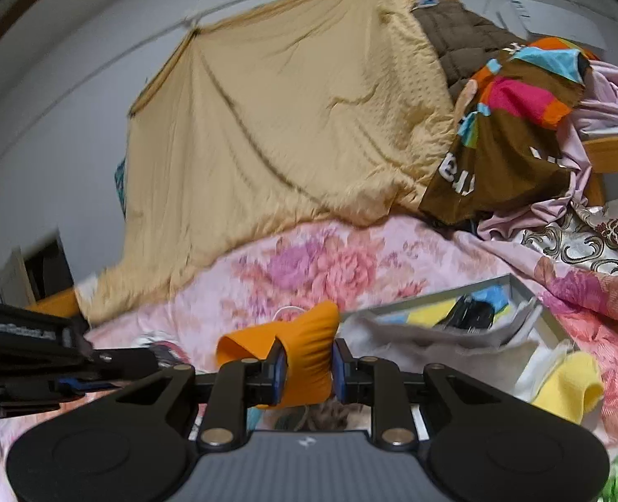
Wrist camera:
Input: Identify whichever of the point at column 103, row 274 and the point at column 224, row 396 lies farther from the camera. Reply in plain English.
Output: The farther one is the point at column 103, row 274.
Input: Which one is less deep in the scene, the point at column 163, row 182 or the point at column 279, row 208? Reply in plain English.
Output: I'd say the point at column 279, row 208.
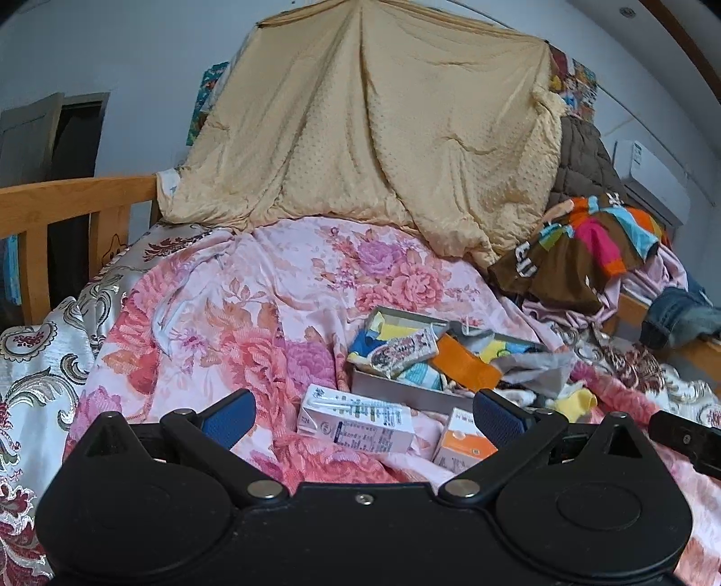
Input: Identify whichever of the point at column 355, row 95 and the point at column 618, row 104 lies farther from the camera. Reply in plain English.
Output: The farther one is the point at column 618, row 104.
Input: Which one is less deep in the scene, the point at column 571, row 359 or the point at column 630, row 139? Reply in plain English.
Output: I'd say the point at column 571, row 359.
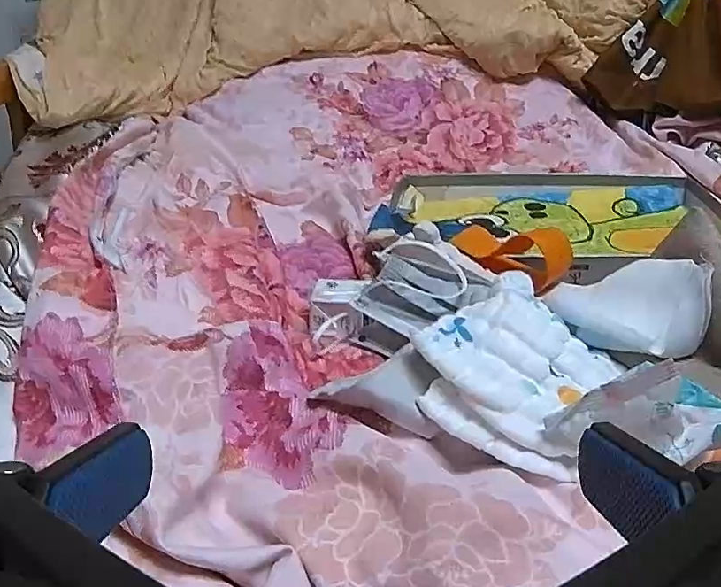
Input: Identify whichever of the point at column 258, row 397 and the point at column 371, row 255 lies farther from the camera. Reply in plain English.
Output: The farther one is the point at column 371, row 255.
Input: Which one is less deep in the scene, the point at column 277, row 311 or the point at column 384, row 1? Reply in plain English.
Output: I'd say the point at column 277, row 311.
